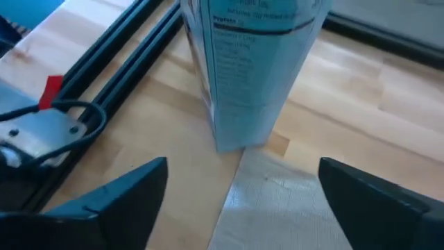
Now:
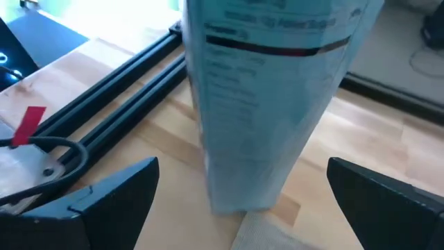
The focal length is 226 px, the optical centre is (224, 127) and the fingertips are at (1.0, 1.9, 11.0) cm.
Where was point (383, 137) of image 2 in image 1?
[362, 76]
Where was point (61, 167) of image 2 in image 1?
[83, 125]
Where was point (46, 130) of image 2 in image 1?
[60, 94]
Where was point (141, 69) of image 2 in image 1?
[133, 26]
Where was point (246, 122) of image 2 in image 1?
[244, 80]
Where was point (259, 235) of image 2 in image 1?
[257, 165]
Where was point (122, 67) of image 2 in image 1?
[114, 25]
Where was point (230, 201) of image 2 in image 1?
[232, 141]
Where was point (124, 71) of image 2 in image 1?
[117, 29]
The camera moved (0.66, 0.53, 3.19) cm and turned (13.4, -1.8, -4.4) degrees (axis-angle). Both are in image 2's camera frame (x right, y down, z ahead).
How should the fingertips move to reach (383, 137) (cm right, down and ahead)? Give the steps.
Same point in image 1: (362, 76)
Lens distortion: small, but the point shifts too little to triangulate reliably
Estimated depth ≈ 26.8 cm
Right of the camera ≈ 19.2 cm
Down from the camera ≈ 1.2 cm
Offset = (right, down, depth) − fingertips = (19.2, 1.2, 26.8) − (1.0, 1.9, 11.0) = (18.2, -0.7, 15.8) cm
Between the fingers? no
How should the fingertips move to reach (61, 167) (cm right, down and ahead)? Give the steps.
Same point in image 1: (83, 125)
Lens distortion: small
Without the rotation = (83, 125) rotated by (-13.4, 1.8, 4.4) degrees = (89, 167)
Disparity in x = 89 − 61 = 28 px
Pixels from centre = 89 − 224 = -135 px
Depth = (focal length × move right − pixels from centre × move ahead) ÷ disparity = (226 × 0.66 − (-135) × 3.19) ÷ 28 = (149.16 − (-430.65)) ÷ 28 = 579.81 ÷ 28 = 20.7 cm
Right of the camera ≈ -15.1 cm
Down from the camera ≈ 3.7 cm
Offset = (right, down, depth) − fingertips = (-15.1, 3.7, 20.7) − (1.0, 1.9, 11.0) = (-16.1, 1.8, 9.7) cm
Between the fingers? no
